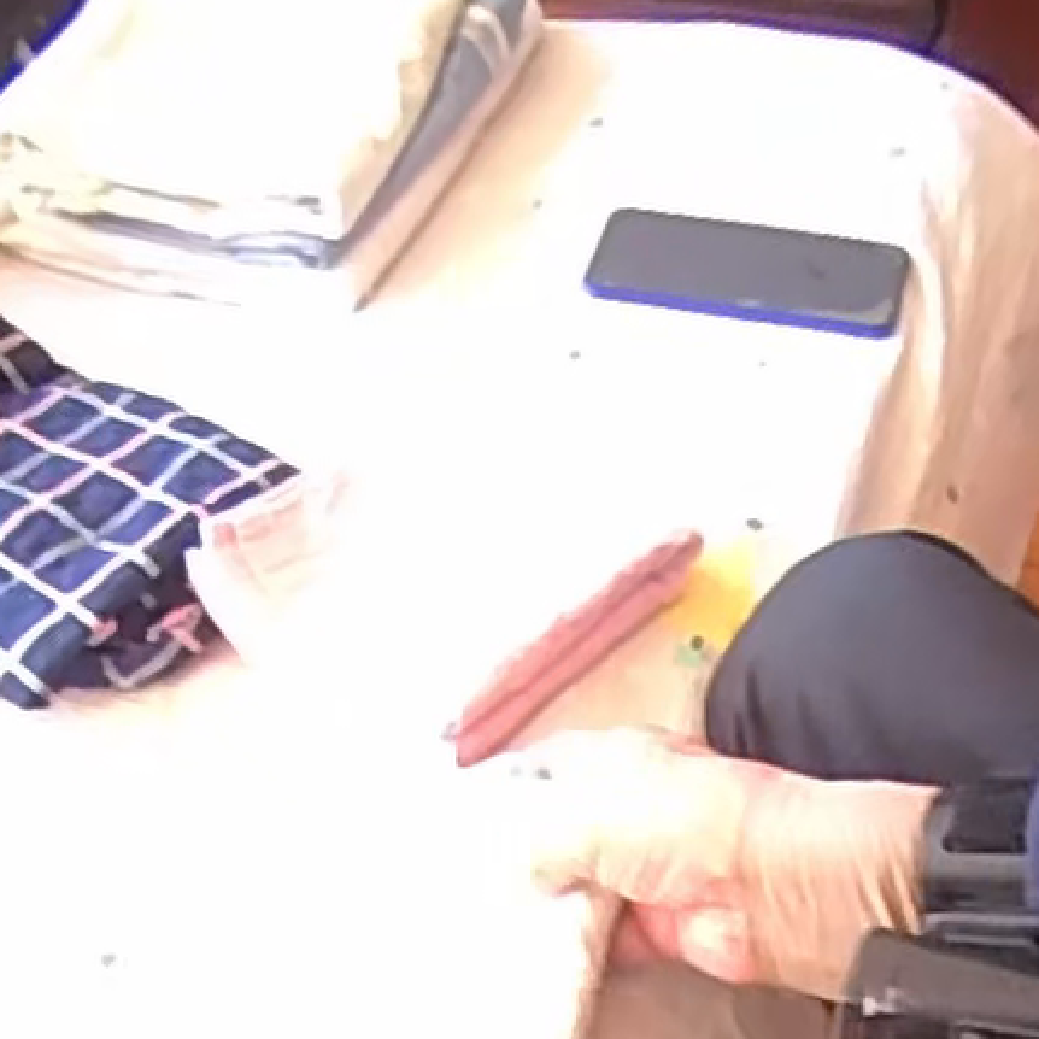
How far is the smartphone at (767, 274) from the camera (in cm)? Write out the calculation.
Opposite edges: (593, 249), (904, 294)
Physical size across the line of sight ≈ 16.7 cm
Apparent size = sqrt((904 - 593)^2 + (294 - 249)^2) = 314 px
Focal length ≈ 1580 px
Distance from the camera = focal length * physical size / apparent size = 1580 * 16.7 / 314 = 84.0 cm
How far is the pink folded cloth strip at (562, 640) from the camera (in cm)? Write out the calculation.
Opposite edges: (452, 751), (699, 535)
Physical size across the line of sight ≈ 13.4 cm
Apparent size = sqrt((699 - 452)^2 + (751 - 535)^2) = 328 px
Distance from the camera = focal length * physical size / apparent size = 1580 * 13.4 / 328 = 64.5 cm
